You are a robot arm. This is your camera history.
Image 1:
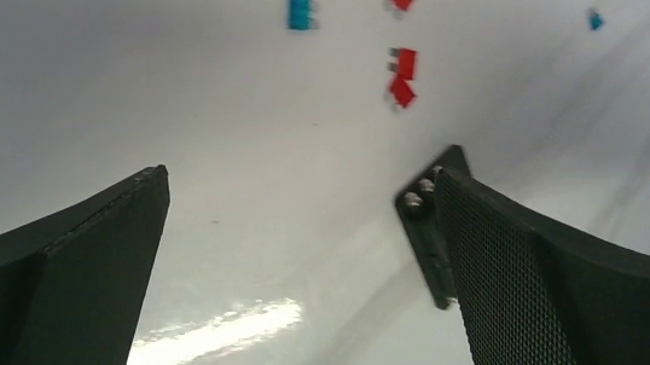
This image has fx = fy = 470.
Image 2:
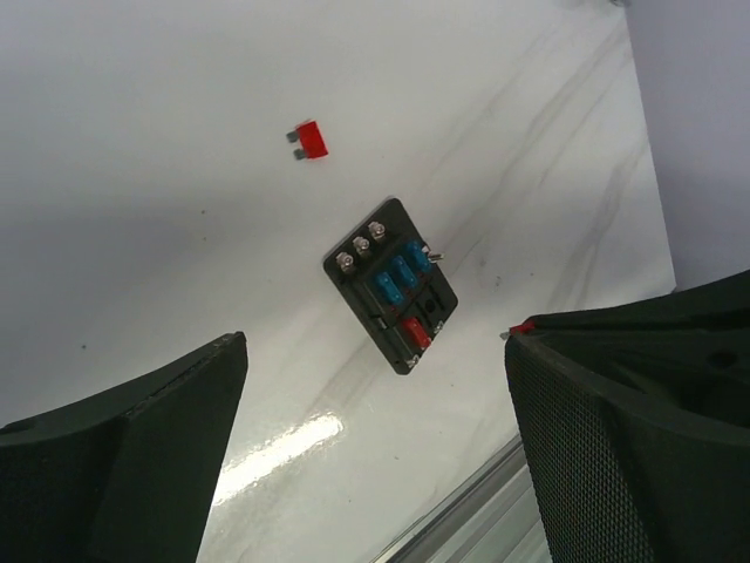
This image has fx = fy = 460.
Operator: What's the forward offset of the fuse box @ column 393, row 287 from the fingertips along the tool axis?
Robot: 70 millimetres
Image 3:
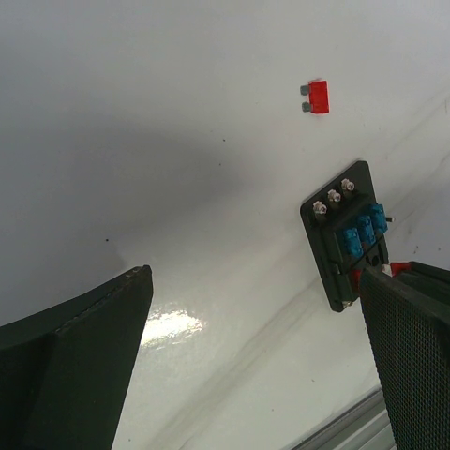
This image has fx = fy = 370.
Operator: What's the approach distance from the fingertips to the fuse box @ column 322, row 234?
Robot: 57 millimetres
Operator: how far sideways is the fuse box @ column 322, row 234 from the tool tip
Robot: 48 millimetres to the right
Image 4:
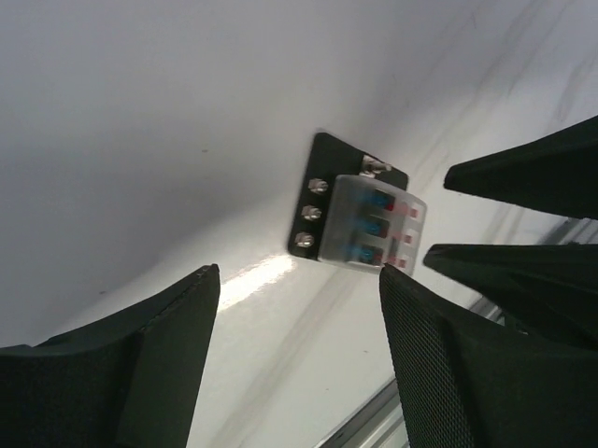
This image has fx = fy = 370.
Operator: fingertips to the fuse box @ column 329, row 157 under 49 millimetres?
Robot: No
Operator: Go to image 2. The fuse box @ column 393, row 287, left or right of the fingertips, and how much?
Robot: 16 millimetres to the right
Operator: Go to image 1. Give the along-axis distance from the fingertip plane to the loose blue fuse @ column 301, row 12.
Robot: 117 millimetres
